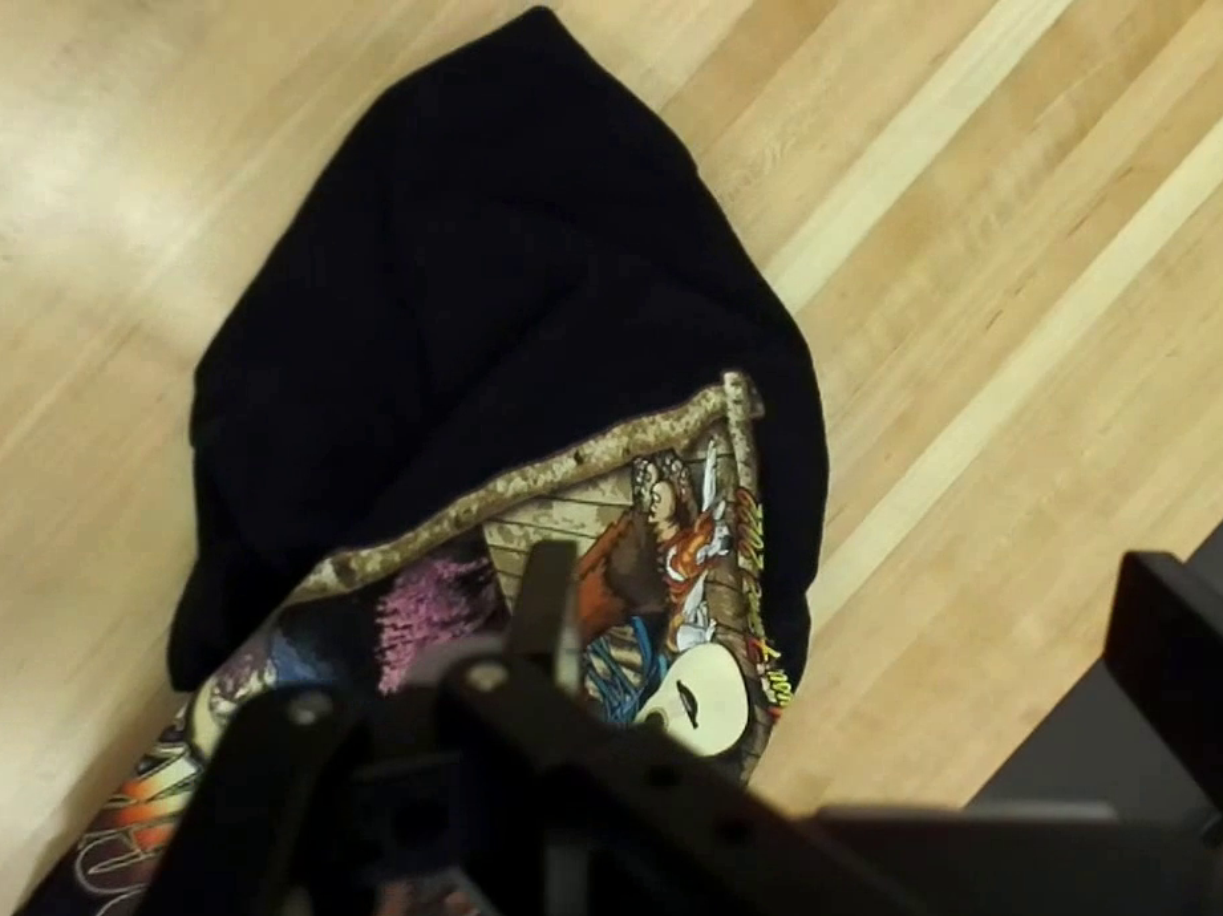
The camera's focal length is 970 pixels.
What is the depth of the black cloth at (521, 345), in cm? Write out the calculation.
Physical size ≈ 22.7 cm
Edge pixels: (206, 352), (802, 340)
Apparent size = √((802 - 206)² + (352 - 340)²) = 596 px
Depth = focal length × physical size / apparent size = 970 × 22.7 / 596 = 36.9 cm
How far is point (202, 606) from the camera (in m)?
0.339
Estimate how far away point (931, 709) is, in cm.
53.1
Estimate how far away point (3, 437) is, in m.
0.334
